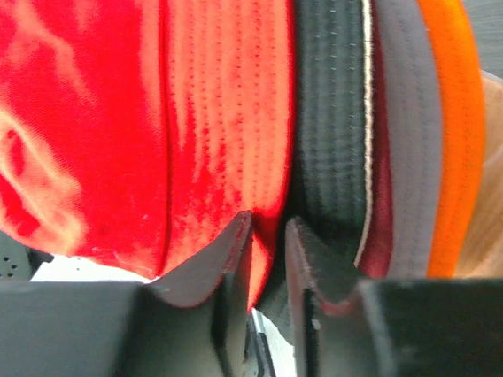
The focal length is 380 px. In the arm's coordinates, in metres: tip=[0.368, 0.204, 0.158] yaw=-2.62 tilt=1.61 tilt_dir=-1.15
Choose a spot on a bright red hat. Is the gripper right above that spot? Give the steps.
Bright red hat: at (124, 53)
Where the gripper would land: (267, 220)
Gap right in the image ≈ 0.024 m, after correcting for the viewing angle (in raw pixels, the point is left of the landing spot)
Gap up in the image ≈ 0.043 m
Image right, in the arm's axes = (cos(yaw), sin(yaw)) = (cos(-2.62), sin(-2.62)) = (-0.867, -0.498)
Image up, in the arm's axes = (-sin(yaw), cos(yaw)) = (0.498, -0.867)
Move = gap right · image right + gap up · image up = 0.024 · (-0.867, -0.498) + 0.043 · (0.498, -0.867) = (0.001, -0.049) m
Goal = tip + move = (0.368, 0.204) + (0.001, -0.049) = (0.369, 0.155) m
Distance to move = √(0.001² + (-0.049)²) = 0.049 m
Lined up (within 0.02 m)? 0.049 ≥ 0.02, so no
